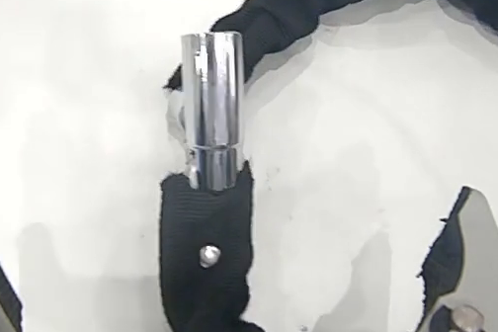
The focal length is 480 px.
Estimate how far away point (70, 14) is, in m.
0.195
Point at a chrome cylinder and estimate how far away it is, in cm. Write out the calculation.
Pixel: (211, 55)
Endpoints: (211, 32), (215, 190)
Span in the image = √((215 − 211)² + (190 − 32)²) = 158 px
Real span ≈ 4.6 cm
Distance = focal length × real span ÷ span in the image = 480 × 4.6 ÷ 158 = 14.0 cm
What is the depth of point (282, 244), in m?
0.164
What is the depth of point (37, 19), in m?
0.194
